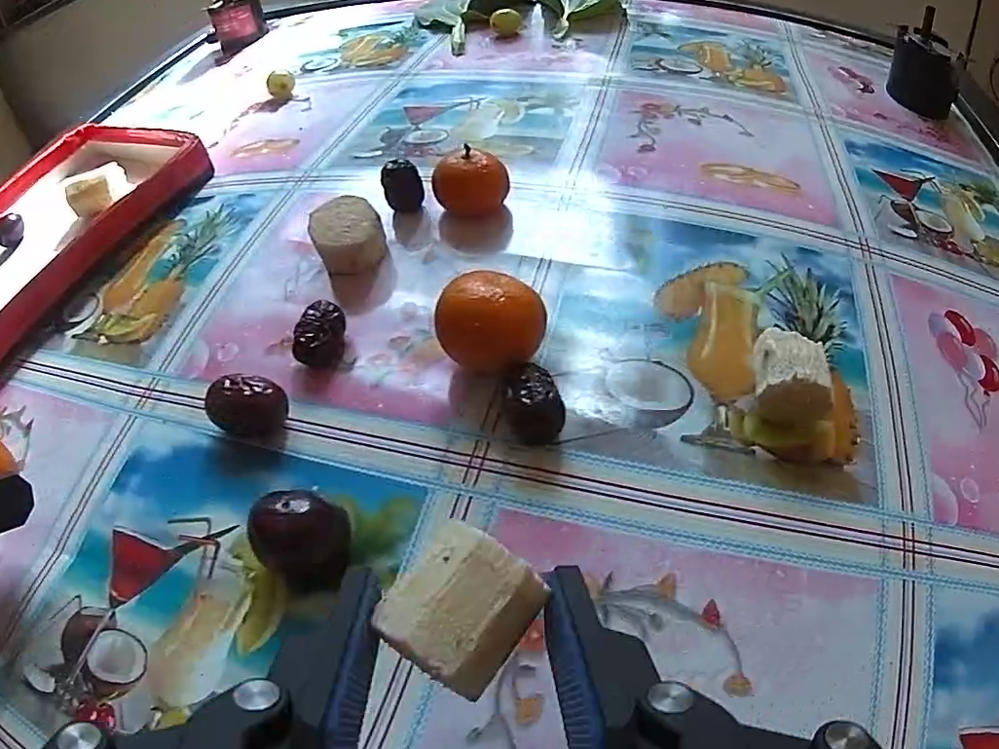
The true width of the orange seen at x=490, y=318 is 0.03 m.
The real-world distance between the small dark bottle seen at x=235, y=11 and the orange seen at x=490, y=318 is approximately 0.54 m.
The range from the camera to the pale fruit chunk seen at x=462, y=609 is 0.10 m.
